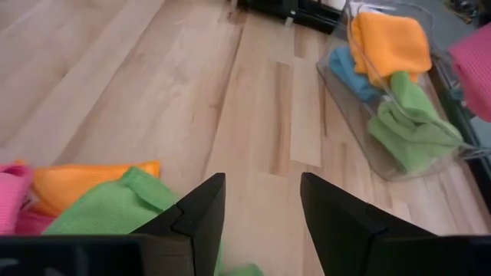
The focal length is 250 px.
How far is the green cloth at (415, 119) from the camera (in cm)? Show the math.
Real size ≈ 8.3 cm
Endpoints: (385, 146), (432, 104)
Apparent size = sqrt((432 - 385)^2 + (146 - 104)^2) = 63 px
Depth = focal length * real size / apparent size = 250 * 8.3 / 63 = 32.9 cm
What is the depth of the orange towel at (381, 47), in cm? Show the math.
Real size ≈ 11.5 cm
Endpoints: (351, 52), (427, 41)
Apparent size = sqrt((427 - 351)^2 + (52 - 41)^2) = 77 px
Depth = focal length * real size / apparent size = 250 * 11.5 / 77 = 37.3 cm
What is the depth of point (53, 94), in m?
0.268
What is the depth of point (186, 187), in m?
0.251
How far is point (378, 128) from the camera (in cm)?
33.1
